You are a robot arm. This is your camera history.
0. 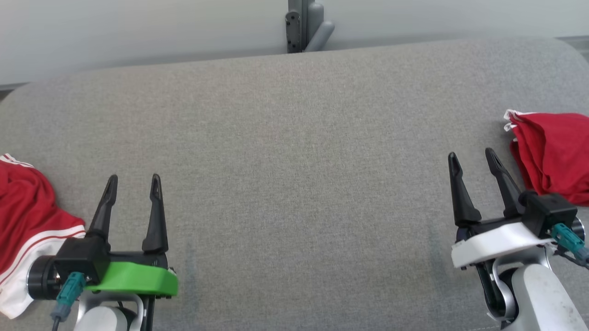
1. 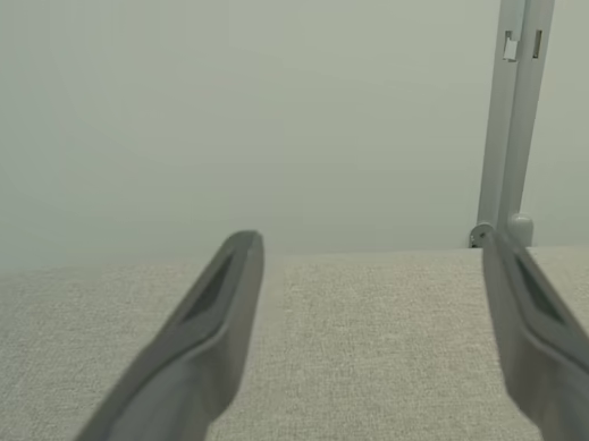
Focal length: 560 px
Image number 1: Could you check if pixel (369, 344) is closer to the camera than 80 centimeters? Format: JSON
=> {"value": true}
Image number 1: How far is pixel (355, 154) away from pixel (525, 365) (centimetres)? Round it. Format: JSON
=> {"value_cm": 65}
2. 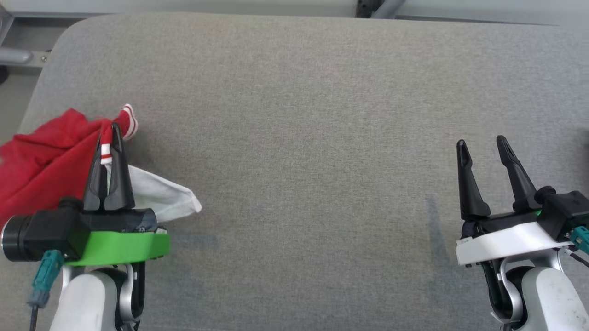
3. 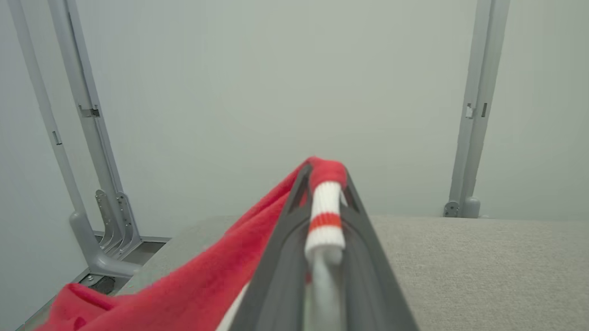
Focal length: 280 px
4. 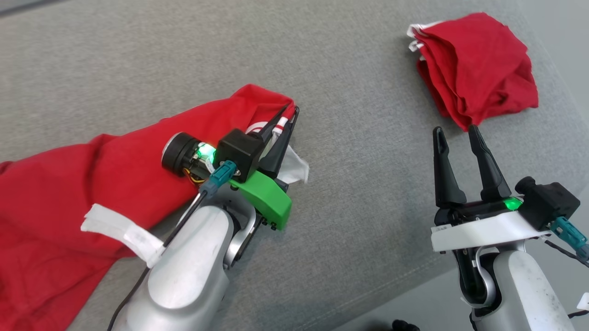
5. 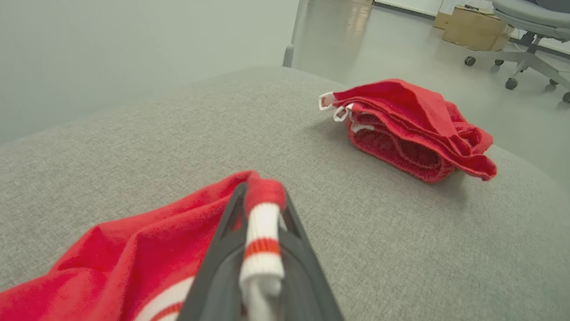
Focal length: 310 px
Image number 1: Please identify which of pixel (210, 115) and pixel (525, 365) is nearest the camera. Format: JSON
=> {"value": "pixel (525, 365)"}
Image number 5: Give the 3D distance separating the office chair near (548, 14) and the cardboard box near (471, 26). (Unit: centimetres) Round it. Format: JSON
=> {"value_cm": 92}
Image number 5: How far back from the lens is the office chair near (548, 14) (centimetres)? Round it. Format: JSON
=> {"value_cm": 205}
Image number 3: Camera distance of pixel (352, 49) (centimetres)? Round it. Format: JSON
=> {"value_cm": 63}
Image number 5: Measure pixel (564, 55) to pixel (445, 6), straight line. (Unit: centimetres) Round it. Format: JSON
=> {"value_cm": 116}
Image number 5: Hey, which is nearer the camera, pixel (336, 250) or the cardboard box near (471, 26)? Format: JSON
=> {"value": "pixel (336, 250)"}
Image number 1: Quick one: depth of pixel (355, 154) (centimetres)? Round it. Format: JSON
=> {"value_cm": 72}
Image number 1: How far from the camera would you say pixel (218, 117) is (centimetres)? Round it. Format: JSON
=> {"value_cm": 70}
